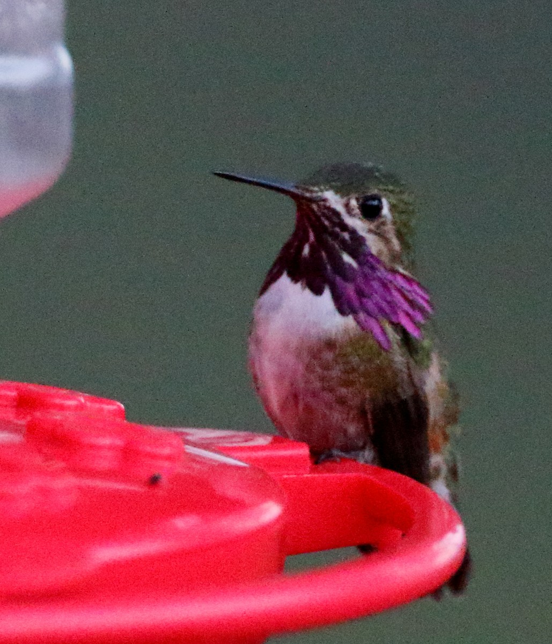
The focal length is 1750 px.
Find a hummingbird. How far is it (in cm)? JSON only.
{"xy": [352, 334], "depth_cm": 24.7}
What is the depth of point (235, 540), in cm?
15.9
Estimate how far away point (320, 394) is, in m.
0.25
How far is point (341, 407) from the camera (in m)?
0.25
